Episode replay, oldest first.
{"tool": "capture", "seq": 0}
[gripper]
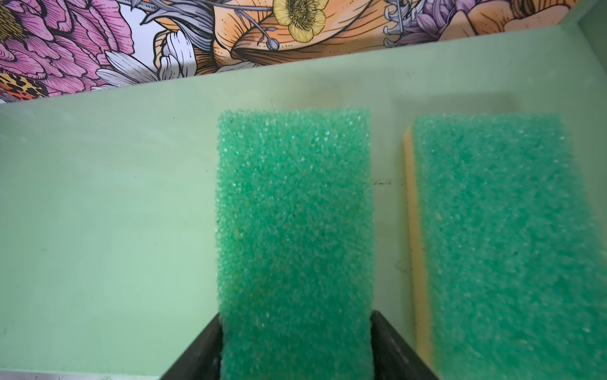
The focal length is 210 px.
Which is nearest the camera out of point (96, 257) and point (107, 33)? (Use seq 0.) Going with point (96, 257).
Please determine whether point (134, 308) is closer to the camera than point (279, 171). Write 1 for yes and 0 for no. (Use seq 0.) 0
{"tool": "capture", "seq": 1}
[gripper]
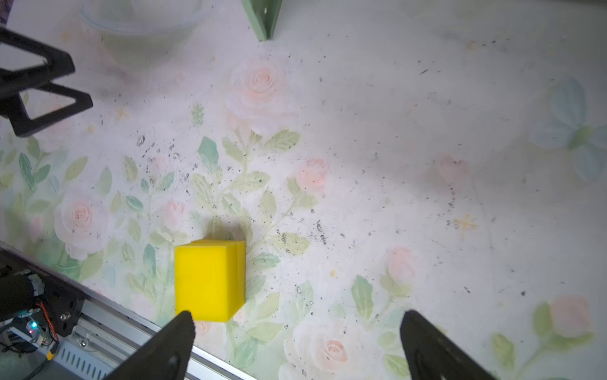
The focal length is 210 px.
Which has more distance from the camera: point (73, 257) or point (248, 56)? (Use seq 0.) My answer is point (248, 56).
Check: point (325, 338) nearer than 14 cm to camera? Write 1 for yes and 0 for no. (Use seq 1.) 0
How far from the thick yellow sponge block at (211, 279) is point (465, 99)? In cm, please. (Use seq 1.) About 38 cm, straight-line.
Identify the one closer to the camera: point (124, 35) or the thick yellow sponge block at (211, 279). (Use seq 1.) The thick yellow sponge block at (211, 279), it seems.
